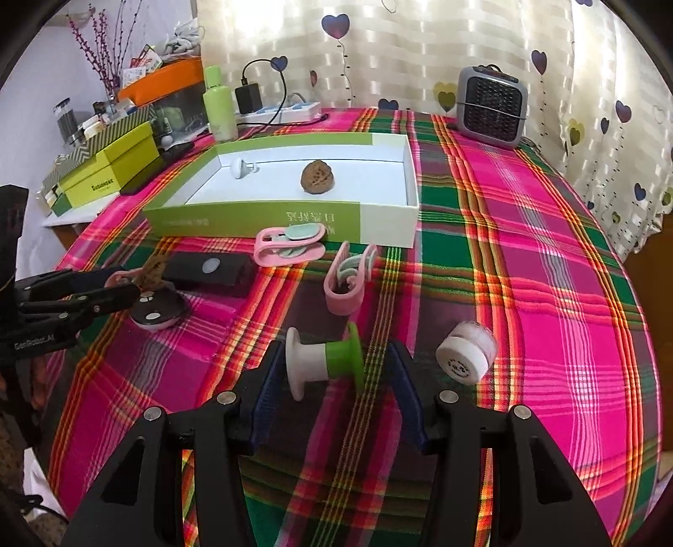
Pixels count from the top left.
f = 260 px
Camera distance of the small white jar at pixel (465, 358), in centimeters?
10.0
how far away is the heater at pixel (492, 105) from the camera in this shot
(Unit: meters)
0.276
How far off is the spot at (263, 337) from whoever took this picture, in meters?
0.142
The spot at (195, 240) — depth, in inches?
8.1
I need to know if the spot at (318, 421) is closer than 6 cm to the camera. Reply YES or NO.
NO
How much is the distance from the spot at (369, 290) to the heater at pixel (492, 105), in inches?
14.8
